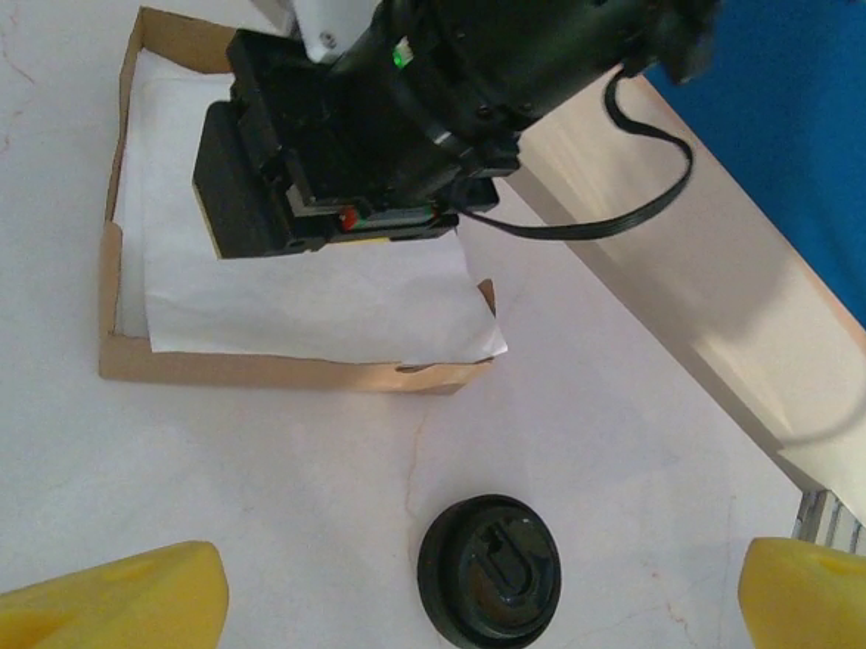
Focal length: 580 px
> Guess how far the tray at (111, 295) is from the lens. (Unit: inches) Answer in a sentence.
The depth is 10.4 in.
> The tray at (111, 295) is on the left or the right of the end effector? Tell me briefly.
Left.
